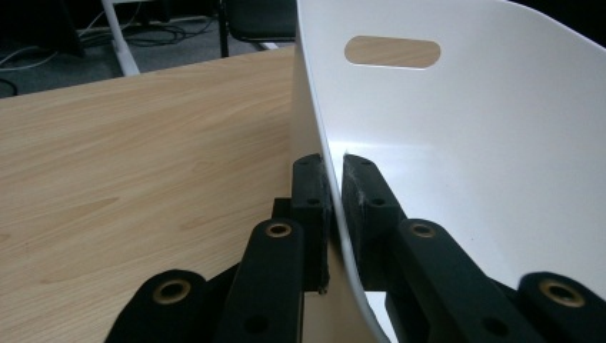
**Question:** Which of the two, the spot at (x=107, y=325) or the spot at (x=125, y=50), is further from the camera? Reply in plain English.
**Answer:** Depth comparison of the spot at (x=107, y=325) and the spot at (x=125, y=50): the farther is the spot at (x=125, y=50).

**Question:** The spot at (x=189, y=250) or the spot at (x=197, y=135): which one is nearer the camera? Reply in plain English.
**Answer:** Out of the spot at (x=189, y=250) and the spot at (x=197, y=135), closest to the camera is the spot at (x=189, y=250).

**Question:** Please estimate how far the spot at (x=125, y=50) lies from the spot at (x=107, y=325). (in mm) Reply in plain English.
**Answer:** Going straight from the spot at (x=125, y=50) to the spot at (x=107, y=325) covers 1726 mm.

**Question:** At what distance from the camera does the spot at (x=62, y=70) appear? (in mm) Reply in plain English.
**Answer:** The depth of the spot at (x=62, y=70) is 1468 mm.

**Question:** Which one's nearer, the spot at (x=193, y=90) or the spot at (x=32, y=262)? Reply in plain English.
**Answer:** Looking at the spot at (x=193, y=90) and the spot at (x=32, y=262), what sits nearer the lens is the spot at (x=32, y=262).

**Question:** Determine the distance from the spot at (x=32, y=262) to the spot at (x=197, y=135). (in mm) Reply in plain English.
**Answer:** Between the spot at (x=32, y=262) and the spot at (x=197, y=135), the distance is 167 mm.

